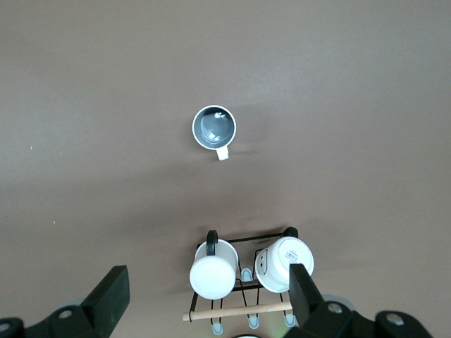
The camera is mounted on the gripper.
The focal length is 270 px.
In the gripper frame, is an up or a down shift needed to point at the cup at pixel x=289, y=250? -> down
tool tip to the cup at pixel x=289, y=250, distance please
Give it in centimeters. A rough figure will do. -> roughly 36 cm
